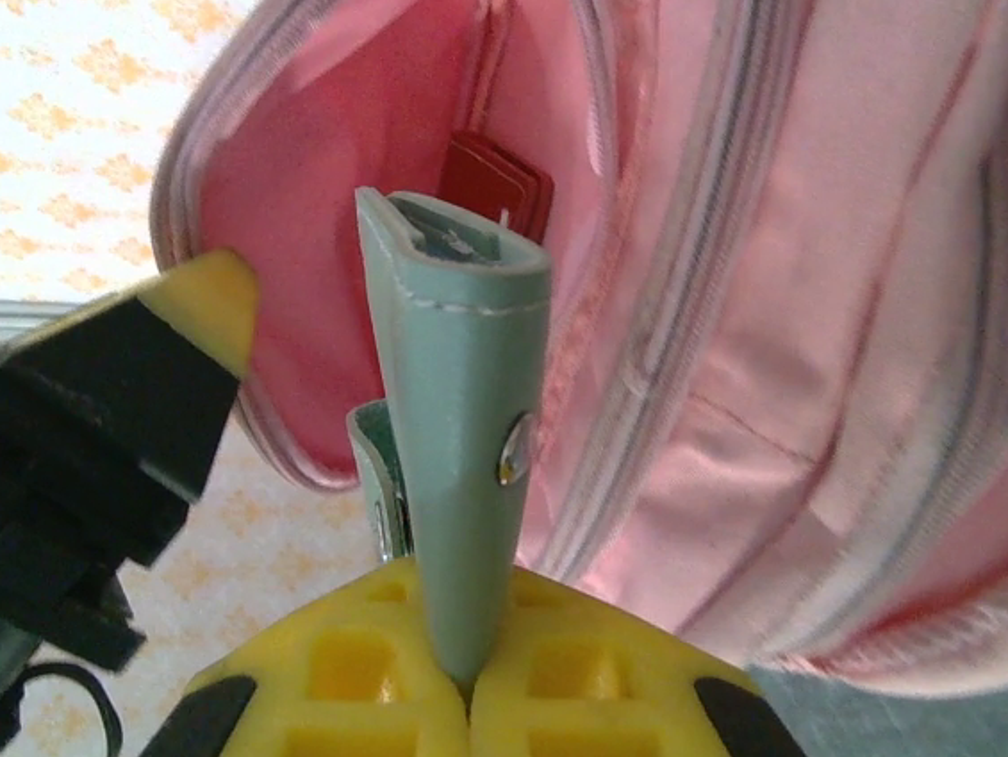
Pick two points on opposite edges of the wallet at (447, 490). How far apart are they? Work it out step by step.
Real size ~ 4.7 cm
Endpoints: (443, 668), (454, 205)
Apparent size = sqrt((454 - 443)**2 + (668 - 205)**2) = 463 px
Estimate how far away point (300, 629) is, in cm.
7.2
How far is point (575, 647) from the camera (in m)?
0.071
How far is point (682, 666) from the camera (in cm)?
6.5
